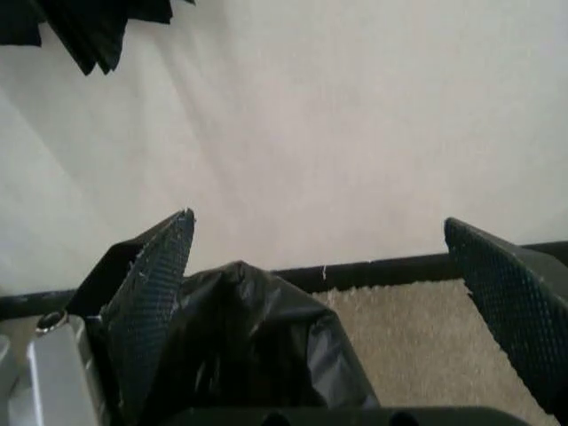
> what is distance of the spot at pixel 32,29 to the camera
Roughly 26.8 cm from the viewpoint.
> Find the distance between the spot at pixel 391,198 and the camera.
Its depth is about 40.4 cm.
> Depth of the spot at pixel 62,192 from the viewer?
40.9 cm.
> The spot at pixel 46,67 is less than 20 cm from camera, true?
No.
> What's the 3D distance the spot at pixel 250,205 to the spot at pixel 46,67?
My estimate is 25.9 cm.
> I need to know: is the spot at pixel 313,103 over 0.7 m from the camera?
No.
